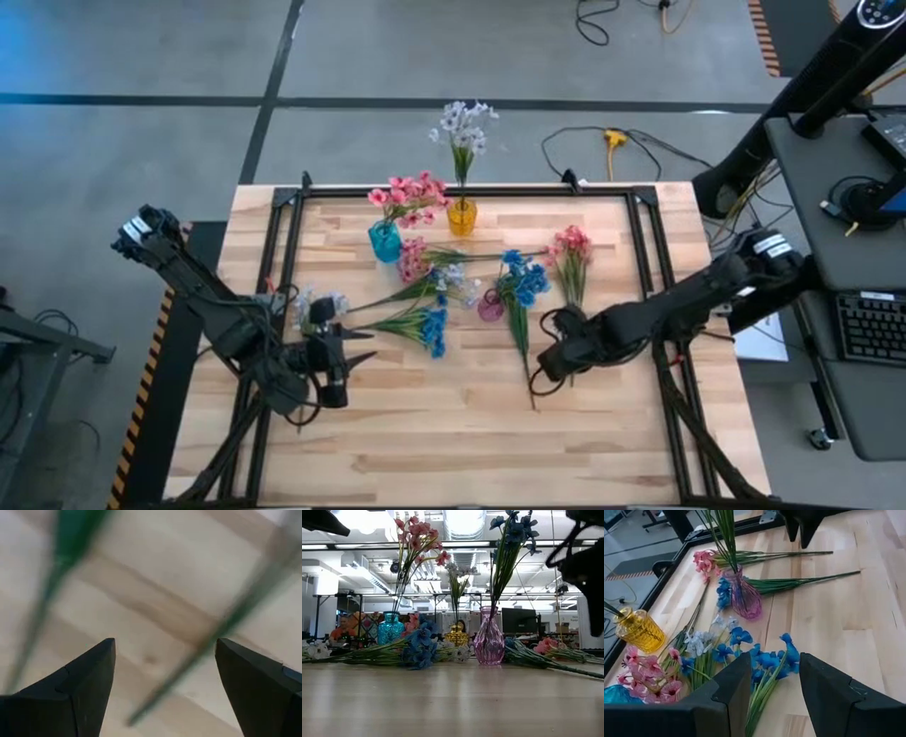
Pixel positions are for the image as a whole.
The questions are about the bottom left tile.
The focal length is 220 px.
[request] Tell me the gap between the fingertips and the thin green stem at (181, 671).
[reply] 6.0 centimeters.
